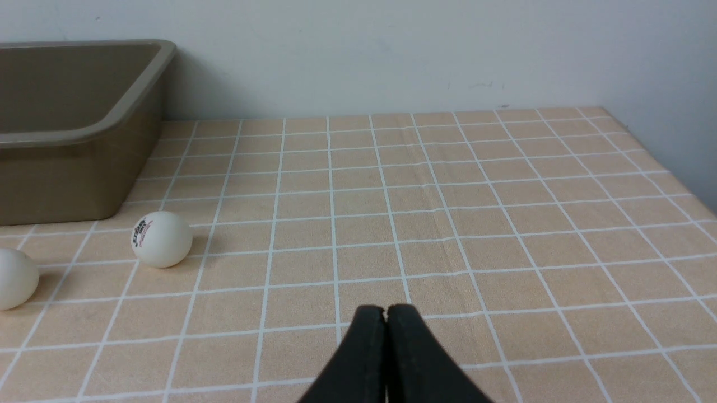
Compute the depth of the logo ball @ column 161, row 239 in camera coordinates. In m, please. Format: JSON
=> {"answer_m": 0.348}
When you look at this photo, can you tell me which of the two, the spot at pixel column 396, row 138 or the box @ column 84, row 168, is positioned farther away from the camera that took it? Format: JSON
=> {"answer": "spot at pixel column 396, row 138"}
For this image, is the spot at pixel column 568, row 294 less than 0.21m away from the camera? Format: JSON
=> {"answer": false}
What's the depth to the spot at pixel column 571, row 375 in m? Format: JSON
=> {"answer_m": 0.288}
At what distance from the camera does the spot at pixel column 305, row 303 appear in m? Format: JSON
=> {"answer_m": 0.337}
